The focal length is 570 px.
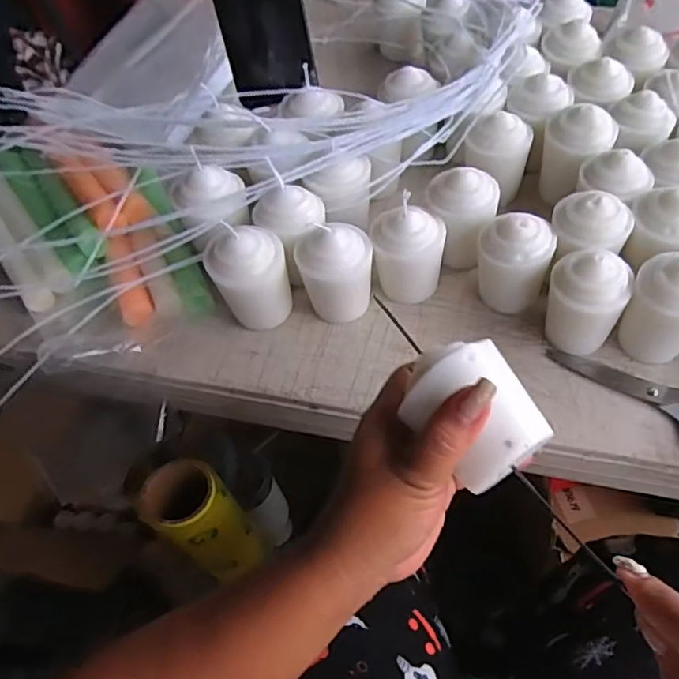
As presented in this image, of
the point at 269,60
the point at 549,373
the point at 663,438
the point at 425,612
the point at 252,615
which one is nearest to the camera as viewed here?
the point at 252,615

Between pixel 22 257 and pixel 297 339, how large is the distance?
10.08 inches

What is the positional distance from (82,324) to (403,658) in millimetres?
387

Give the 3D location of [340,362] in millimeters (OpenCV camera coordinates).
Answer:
(3, 23, 456)

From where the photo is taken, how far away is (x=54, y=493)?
3.636ft

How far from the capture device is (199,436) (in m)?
0.888

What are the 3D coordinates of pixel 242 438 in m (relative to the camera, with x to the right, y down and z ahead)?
(-0.144, 0.160, 0.873)

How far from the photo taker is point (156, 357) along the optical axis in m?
0.481

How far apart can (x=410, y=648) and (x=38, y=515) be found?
0.896 m

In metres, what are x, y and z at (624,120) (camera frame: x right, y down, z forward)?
(0.247, -0.180, 0.515)

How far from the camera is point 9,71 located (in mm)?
1559

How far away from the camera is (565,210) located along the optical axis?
0.440m

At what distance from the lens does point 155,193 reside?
1.840 ft

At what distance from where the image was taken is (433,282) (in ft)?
1.571

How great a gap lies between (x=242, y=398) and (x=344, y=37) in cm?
48.7

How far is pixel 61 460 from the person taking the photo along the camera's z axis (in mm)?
1115

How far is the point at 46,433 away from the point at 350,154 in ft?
2.859

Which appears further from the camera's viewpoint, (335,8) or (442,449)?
(335,8)

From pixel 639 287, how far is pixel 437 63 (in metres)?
0.316

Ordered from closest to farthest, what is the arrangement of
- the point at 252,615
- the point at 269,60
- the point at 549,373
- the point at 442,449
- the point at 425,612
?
1. the point at 442,449
2. the point at 252,615
3. the point at 549,373
4. the point at 425,612
5. the point at 269,60

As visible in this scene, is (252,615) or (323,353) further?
(323,353)

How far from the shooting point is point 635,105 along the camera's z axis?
20.25 inches

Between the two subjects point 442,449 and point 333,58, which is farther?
point 333,58
